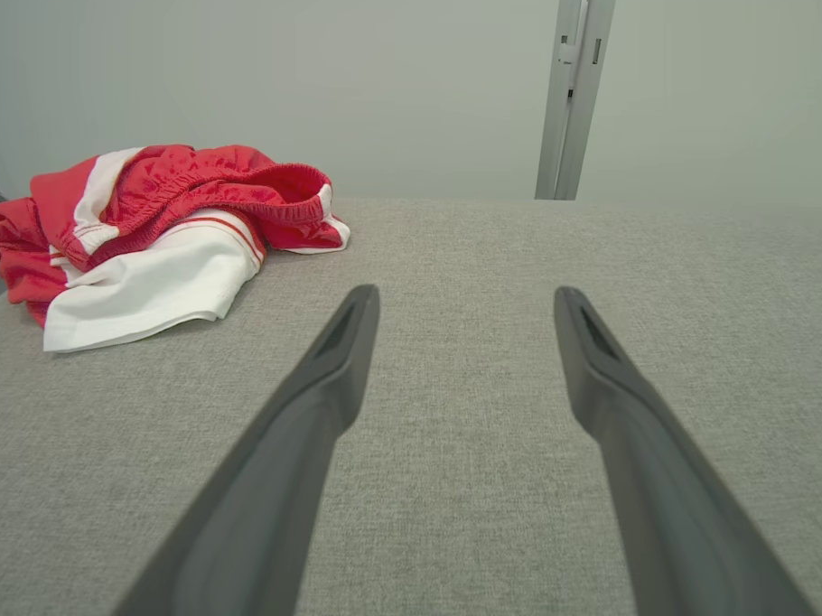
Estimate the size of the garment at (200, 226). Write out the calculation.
True size ≈ 22.4 cm
Edge pixels: (1, 277), (330, 193)
Apparent size = sqrt((330 - 1)^2 + (277 - 193)^2) = 340 px
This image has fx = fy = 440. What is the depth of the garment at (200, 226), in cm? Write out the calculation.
Distance from the camera = focal length * true size / apparent size = 440 * 22.4 / 340 = 29.0 cm
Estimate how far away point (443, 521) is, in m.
0.184
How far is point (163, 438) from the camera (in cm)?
21.1
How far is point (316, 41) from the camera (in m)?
0.646
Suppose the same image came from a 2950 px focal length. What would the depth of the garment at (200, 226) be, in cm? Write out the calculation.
Distance from the camera = focal length * true size / apparent size = 2950 * 22.4 / 340 = 194.4 cm
